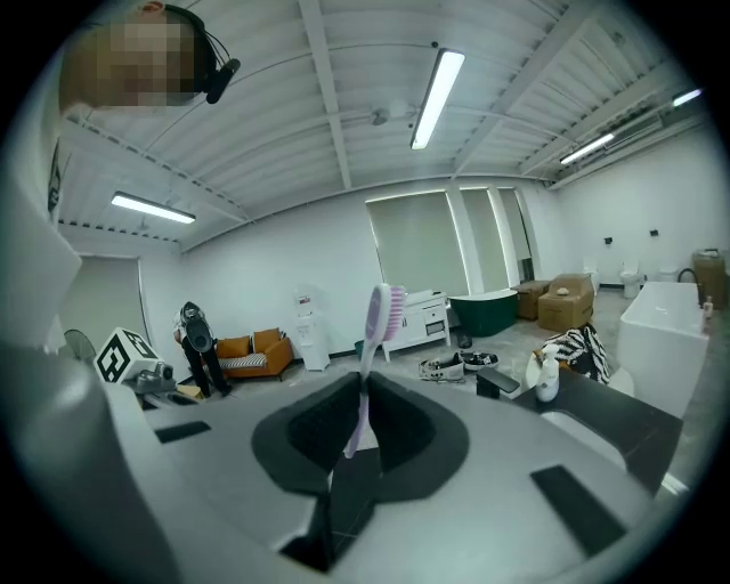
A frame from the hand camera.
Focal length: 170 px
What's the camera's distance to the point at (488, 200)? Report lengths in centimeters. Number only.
272.9
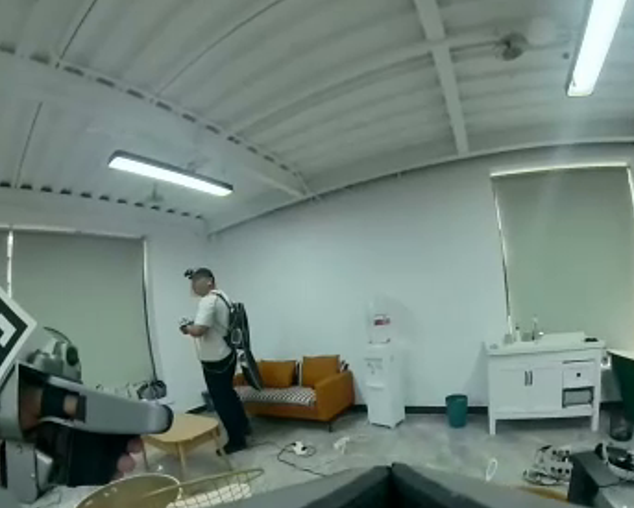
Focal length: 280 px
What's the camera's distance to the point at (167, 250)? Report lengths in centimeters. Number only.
390.1
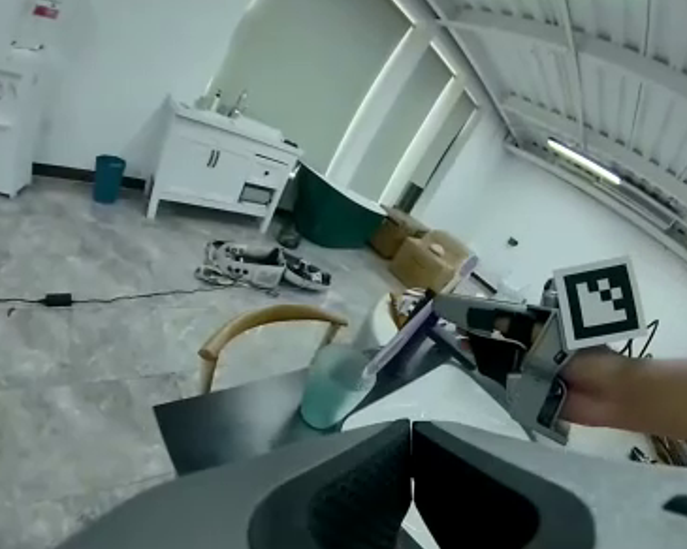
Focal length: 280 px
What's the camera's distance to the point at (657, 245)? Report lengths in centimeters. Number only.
263.6
